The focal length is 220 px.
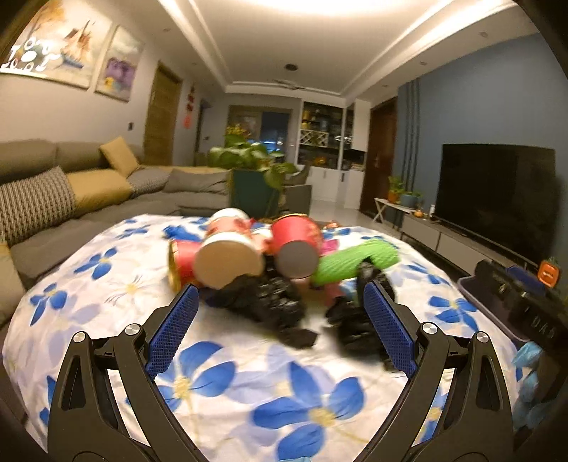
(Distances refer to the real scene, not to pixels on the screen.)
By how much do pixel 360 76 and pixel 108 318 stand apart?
4315 millimetres

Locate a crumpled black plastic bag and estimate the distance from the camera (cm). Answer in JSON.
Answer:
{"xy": [269, 305], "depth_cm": 20.5}

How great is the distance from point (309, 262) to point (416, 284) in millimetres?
196

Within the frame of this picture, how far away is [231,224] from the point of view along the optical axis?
229mm

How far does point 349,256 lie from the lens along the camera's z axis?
0.261 metres

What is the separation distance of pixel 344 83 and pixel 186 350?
187.11 inches

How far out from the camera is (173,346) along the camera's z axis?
0.072 meters

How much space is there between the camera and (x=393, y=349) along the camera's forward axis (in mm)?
68

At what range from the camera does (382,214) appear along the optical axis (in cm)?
328.0

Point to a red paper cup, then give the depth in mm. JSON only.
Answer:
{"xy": [296, 245], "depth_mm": 241}

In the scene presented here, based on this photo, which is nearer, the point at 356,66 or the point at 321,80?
the point at 356,66

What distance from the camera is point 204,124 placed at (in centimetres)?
461.7

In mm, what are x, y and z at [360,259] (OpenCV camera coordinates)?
(95, 40, 251)

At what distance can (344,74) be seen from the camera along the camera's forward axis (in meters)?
3.168

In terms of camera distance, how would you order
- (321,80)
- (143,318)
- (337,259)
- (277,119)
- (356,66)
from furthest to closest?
(277,119), (321,80), (356,66), (337,259), (143,318)

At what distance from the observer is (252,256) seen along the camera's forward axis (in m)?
0.212

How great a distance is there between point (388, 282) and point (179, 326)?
19.2cm

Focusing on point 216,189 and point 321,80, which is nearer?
point 216,189

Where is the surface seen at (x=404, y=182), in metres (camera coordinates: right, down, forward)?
(1.825, -0.654, 2.804)
